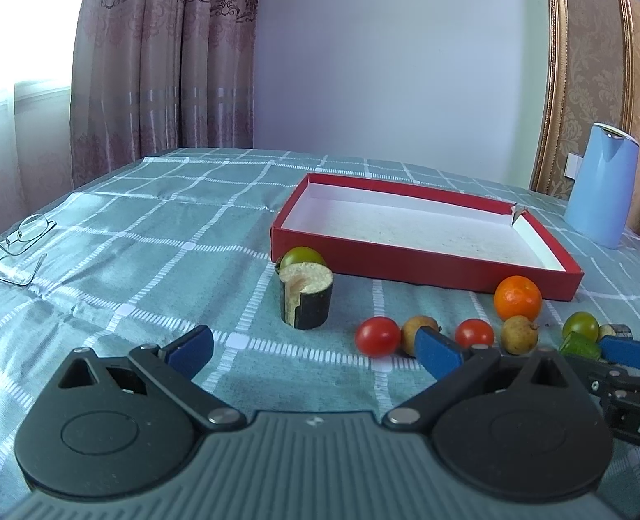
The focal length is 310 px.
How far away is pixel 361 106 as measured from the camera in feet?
3.654

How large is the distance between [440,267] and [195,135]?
1030 mm

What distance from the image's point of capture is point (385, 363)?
0.179m

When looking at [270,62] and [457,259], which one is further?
[270,62]

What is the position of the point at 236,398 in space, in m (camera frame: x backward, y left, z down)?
(-0.145, 0.044, 0.073)

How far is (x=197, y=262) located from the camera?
10.07 inches

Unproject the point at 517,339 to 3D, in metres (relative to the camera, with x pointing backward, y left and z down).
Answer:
(-0.176, -0.138, 0.056)

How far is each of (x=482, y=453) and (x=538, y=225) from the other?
40.4cm

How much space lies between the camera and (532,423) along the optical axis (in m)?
0.049

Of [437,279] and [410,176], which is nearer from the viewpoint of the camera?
[437,279]

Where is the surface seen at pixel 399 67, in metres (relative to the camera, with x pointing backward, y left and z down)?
(-0.988, -0.312, -0.743)

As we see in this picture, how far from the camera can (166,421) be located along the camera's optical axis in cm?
5.4

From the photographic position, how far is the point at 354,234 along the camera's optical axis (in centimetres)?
32.4

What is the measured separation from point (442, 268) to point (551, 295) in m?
0.132

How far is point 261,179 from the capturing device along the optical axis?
0.470 m

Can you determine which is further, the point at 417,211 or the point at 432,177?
the point at 432,177

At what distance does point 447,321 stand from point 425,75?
110.7cm

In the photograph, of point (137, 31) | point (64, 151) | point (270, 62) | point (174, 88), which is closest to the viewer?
point (64, 151)

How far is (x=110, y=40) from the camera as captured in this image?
0.579m

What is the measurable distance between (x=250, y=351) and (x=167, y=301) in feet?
0.261

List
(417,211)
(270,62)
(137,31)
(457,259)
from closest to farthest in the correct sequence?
(457,259), (417,211), (137,31), (270,62)

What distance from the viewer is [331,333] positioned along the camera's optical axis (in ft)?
0.648

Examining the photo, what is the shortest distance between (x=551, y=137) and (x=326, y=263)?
3.477ft
